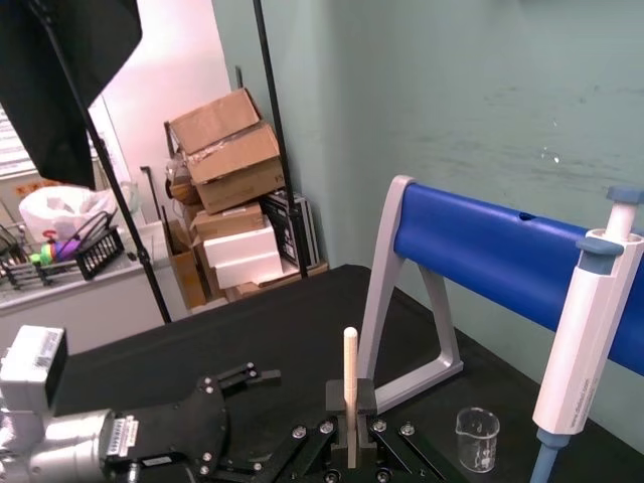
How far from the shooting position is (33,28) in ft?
2.932

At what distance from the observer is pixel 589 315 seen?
0.211 metres

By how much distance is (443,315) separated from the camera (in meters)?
0.477

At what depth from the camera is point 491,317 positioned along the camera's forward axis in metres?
0.932

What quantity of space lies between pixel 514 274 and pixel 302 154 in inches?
59.05

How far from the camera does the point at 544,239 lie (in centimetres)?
26.1

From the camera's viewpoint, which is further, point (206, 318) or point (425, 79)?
point (425, 79)

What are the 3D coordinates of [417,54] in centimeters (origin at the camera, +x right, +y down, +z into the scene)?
(20.7, -43.9, 89.5)

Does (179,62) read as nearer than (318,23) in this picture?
No

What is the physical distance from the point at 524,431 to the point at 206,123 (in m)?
1.599

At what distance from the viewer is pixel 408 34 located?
0.902m

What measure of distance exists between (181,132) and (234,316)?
1196 millimetres

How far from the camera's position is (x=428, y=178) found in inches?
38.96

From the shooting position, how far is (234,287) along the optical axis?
1775mm

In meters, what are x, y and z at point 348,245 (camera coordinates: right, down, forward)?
(0.088, -0.011, 1.548)

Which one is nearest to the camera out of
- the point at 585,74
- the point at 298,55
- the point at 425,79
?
the point at 585,74

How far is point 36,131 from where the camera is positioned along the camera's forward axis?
91.9cm

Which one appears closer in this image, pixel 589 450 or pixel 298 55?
pixel 589 450

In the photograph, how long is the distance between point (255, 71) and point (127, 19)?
997mm

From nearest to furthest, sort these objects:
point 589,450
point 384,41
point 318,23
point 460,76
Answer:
1. point 589,450
2. point 460,76
3. point 384,41
4. point 318,23

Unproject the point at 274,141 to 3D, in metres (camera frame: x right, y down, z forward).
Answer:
(-0.226, -0.465, 1.726)

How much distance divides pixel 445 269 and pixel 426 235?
0.036 meters

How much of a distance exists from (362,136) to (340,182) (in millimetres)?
264
